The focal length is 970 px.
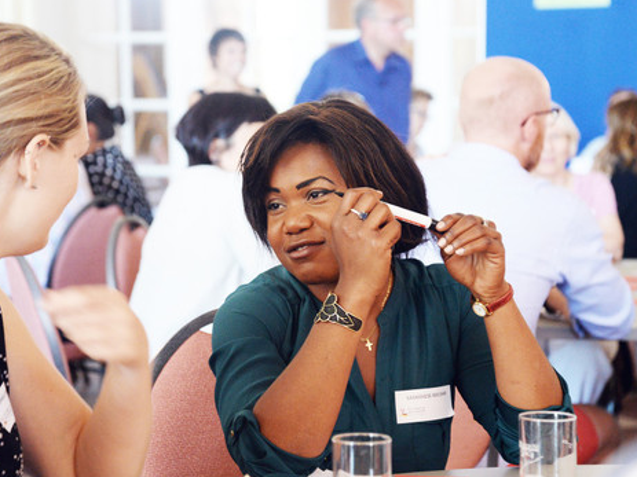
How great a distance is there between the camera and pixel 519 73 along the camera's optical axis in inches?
112

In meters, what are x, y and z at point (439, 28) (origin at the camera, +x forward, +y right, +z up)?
(7.10, 0.88, 1.53)

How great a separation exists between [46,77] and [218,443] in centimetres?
68

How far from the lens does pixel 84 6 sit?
7621 millimetres

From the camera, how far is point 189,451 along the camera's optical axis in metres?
1.60

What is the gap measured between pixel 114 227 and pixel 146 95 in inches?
169

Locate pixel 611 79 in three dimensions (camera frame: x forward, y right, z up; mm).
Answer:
(5962, 1787, 973)

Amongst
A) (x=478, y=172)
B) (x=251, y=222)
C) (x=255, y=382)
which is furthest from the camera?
(x=478, y=172)

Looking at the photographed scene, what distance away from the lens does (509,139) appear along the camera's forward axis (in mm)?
2780

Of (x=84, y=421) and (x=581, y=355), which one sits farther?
(x=581, y=355)

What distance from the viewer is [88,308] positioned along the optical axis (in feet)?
4.09

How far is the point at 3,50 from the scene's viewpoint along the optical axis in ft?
3.96

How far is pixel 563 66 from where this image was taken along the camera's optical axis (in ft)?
19.5

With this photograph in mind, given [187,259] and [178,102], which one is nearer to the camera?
[187,259]

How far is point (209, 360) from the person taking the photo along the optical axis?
59.1 inches

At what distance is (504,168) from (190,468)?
144 centimetres

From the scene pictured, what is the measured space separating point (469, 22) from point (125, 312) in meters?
6.22

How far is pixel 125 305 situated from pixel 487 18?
509 centimetres

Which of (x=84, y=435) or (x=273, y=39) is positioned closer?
(x=84, y=435)

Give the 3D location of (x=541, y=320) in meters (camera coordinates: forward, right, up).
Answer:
(2.95, 0.67, -0.25)

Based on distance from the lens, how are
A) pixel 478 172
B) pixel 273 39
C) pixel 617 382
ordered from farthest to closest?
1. pixel 273 39
2. pixel 617 382
3. pixel 478 172

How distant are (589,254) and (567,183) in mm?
2188

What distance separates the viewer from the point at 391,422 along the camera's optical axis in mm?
1511
